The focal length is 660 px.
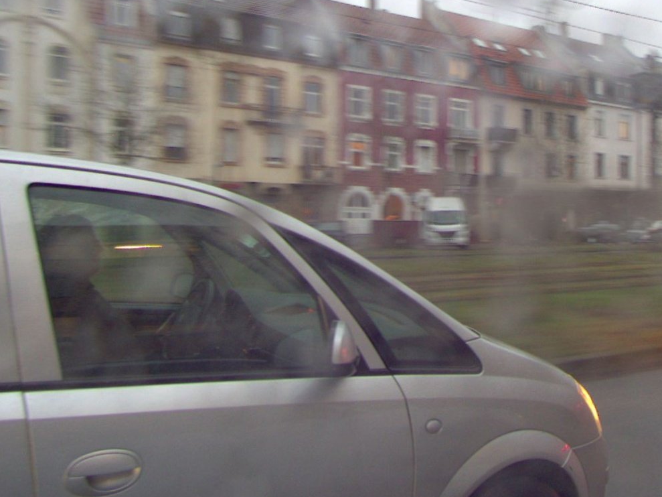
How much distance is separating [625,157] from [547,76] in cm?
5568

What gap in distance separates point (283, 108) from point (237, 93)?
9.88 ft

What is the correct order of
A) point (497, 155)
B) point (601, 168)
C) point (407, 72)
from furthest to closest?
point (601, 168)
point (497, 155)
point (407, 72)

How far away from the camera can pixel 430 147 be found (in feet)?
152

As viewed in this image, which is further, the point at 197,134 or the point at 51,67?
the point at 197,134

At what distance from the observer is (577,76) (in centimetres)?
5413

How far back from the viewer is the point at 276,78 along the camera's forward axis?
4016 cm

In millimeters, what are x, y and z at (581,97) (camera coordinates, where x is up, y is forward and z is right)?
(12234, 53615, 21157)

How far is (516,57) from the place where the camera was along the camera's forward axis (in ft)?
24.2

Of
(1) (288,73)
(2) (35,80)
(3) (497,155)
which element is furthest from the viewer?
(3) (497,155)

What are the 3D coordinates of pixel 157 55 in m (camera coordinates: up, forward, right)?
(10.27, 36.76, -9.53)

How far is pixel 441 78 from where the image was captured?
1828 inches

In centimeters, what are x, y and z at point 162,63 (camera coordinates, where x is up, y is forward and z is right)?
(1000, 3711, -938)

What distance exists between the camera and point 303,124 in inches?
1626

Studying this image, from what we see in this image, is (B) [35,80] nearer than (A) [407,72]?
Yes

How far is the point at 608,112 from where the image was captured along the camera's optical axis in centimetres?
5581

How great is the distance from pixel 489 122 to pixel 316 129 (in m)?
14.4

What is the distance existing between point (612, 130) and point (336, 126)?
28.1 m

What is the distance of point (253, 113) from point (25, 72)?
39.5 feet

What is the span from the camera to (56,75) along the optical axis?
34.5m

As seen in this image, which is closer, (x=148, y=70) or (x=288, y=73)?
(x=148, y=70)

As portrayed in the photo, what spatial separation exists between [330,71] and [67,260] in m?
42.0

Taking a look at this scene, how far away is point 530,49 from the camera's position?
7463 millimetres
